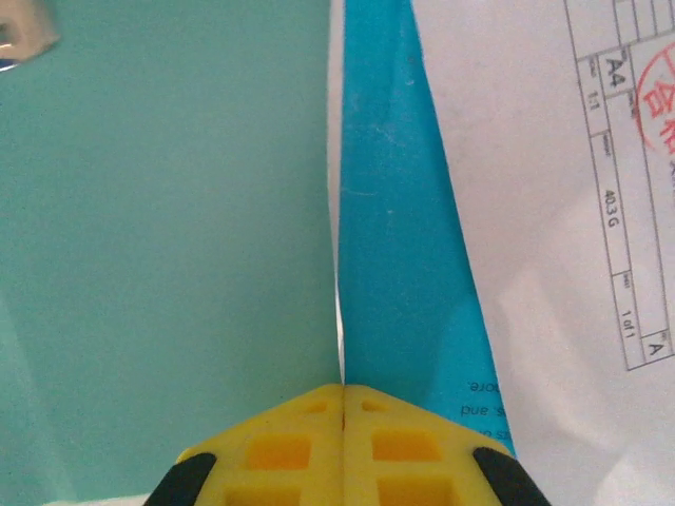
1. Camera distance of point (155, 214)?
~9.8 cm
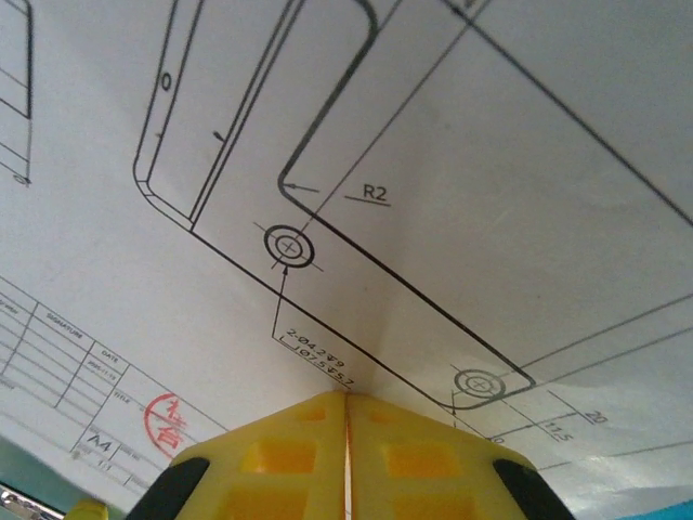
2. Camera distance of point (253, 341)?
~8.5 cm
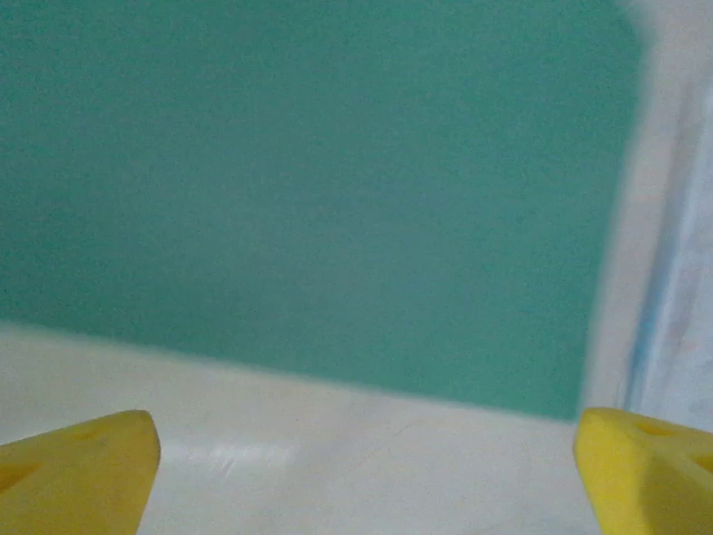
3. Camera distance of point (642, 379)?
~32.7 cm
